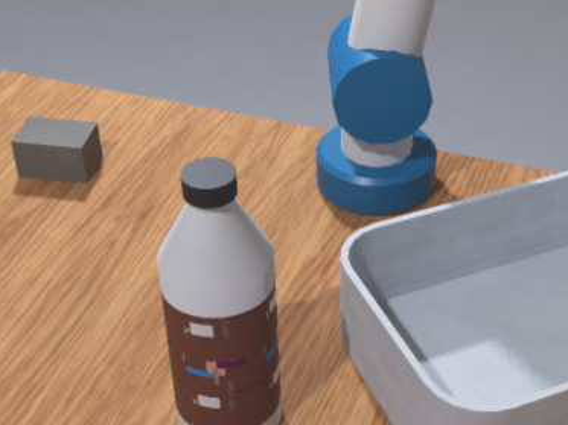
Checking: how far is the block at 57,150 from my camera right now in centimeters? About 91.0 cm.
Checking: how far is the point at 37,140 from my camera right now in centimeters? About 91.4 cm.
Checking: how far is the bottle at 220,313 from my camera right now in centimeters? About 62.1 cm.
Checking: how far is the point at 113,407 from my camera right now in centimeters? About 72.3 cm.
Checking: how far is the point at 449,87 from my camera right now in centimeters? About 283.9 cm.
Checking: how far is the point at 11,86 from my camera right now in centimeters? About 105.5 cm.
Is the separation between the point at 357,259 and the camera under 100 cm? Yes.
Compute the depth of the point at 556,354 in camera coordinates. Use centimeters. Close to 74.3 cm.
